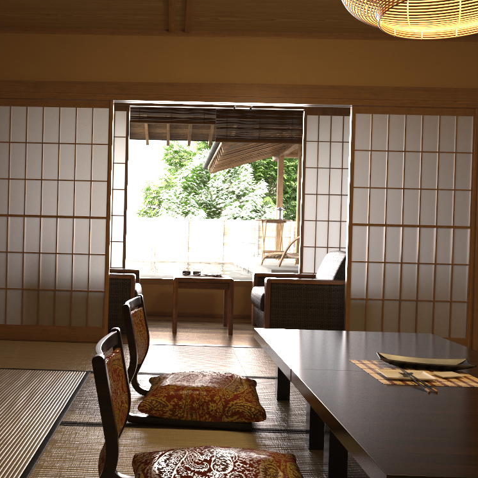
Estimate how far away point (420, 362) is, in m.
2.288
